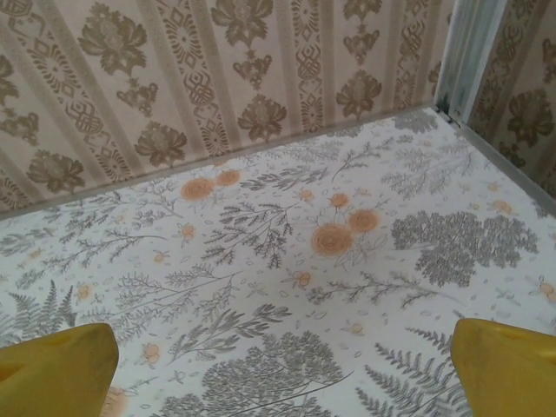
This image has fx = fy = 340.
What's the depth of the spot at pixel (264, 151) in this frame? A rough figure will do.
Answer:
Around 46 centimetres
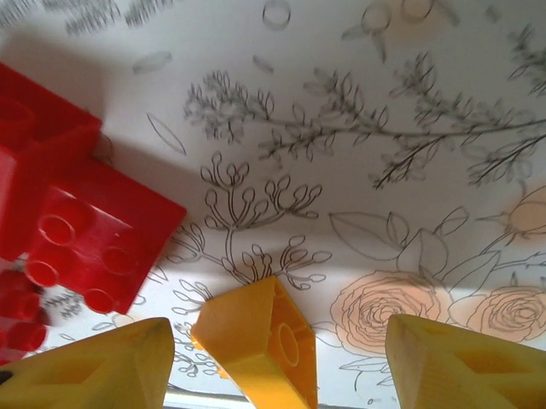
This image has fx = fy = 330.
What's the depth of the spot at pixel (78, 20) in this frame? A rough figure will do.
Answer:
Around 8 centimetres
